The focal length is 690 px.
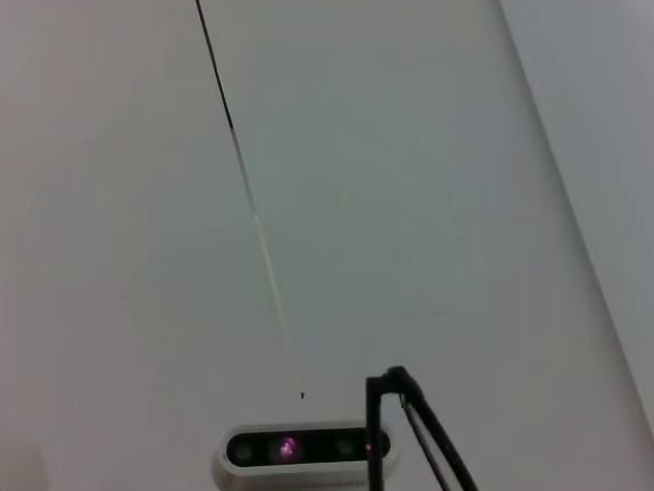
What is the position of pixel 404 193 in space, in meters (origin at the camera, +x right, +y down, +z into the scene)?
(0.077, -0.052, 0.684)

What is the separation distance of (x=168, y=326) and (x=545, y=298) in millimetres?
365

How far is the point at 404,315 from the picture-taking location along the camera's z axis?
66.2 centimetres

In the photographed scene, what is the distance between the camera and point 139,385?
2.101ft

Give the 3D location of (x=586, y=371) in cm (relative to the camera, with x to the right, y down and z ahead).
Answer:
(25.2, 12.2, 67.1)

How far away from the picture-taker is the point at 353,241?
67.1 centimetres

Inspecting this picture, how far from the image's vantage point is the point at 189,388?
0.64 meters

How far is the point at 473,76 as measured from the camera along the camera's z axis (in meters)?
0.72

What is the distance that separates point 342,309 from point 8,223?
326 mm

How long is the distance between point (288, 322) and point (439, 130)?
248 mm

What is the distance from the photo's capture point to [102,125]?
0.69 metres

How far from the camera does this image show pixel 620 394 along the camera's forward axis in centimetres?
66.9

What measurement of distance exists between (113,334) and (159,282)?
6.3 cm

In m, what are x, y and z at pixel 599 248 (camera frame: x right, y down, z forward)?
(0.270, 0.003, 0.682)

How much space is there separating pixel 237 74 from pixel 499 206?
297mm

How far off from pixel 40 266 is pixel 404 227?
13.69 inches

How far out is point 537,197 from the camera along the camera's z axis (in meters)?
0.70

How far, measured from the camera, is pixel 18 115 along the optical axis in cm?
67.9
